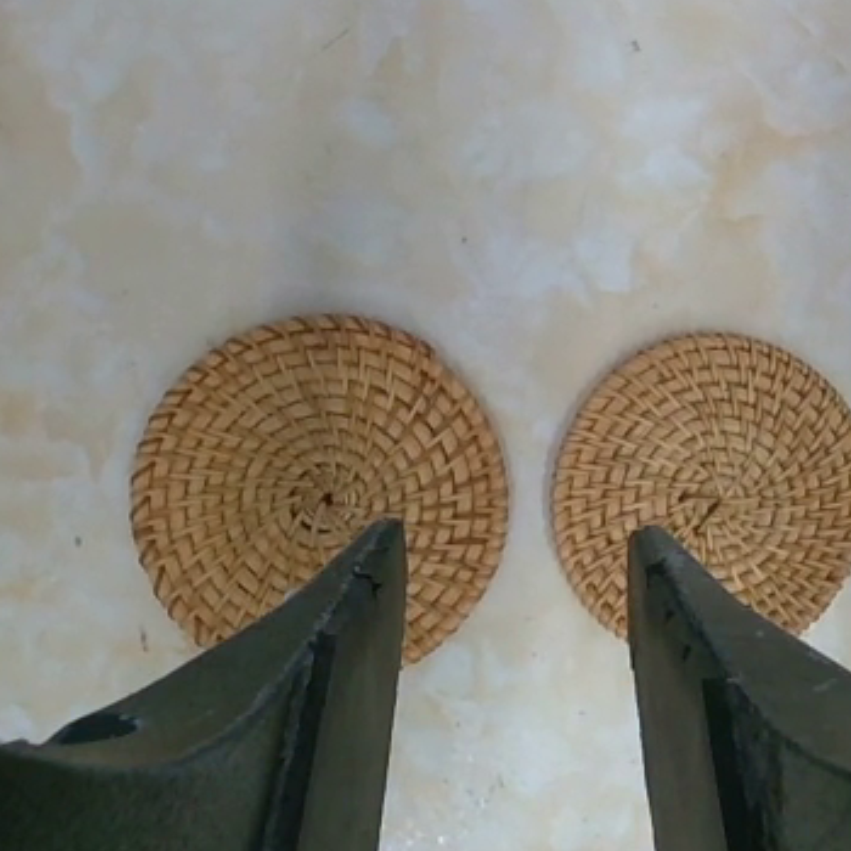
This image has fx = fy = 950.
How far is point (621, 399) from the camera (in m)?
0.284
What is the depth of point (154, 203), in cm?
27.5
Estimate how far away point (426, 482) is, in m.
0.279
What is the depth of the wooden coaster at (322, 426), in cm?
27.3
